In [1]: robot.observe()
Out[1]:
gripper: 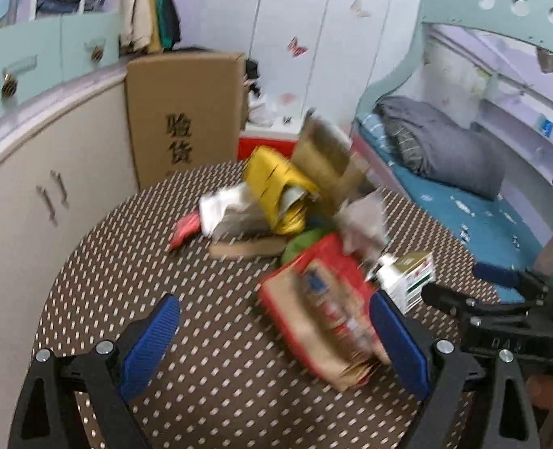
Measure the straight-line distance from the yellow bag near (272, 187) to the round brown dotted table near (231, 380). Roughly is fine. 6 in.
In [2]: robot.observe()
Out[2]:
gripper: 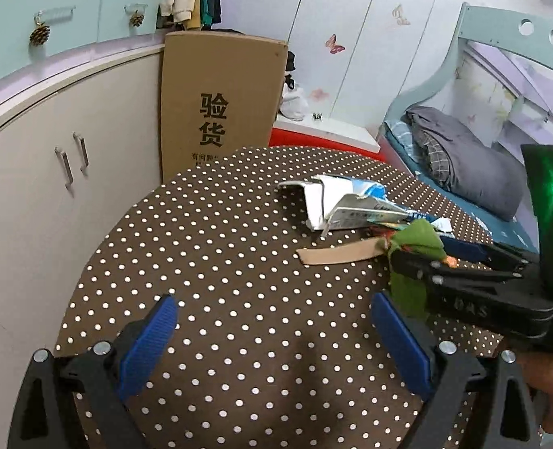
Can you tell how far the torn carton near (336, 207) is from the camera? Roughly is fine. 8 in.
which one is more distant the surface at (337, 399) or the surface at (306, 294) The surface at (306, 294).
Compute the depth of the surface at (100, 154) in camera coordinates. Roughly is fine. 21 in.
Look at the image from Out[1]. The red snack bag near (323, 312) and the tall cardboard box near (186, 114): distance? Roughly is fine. 35 in.
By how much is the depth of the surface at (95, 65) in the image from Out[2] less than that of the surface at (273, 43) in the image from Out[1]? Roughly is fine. 33 in.
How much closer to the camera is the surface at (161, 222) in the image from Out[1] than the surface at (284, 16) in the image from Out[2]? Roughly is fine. 31 in.
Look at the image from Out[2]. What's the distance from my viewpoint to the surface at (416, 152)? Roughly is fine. 49 in.
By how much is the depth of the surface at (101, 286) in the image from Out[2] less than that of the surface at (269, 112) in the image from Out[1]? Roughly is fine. 47 in.
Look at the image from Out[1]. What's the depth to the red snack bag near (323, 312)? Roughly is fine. 6 in.
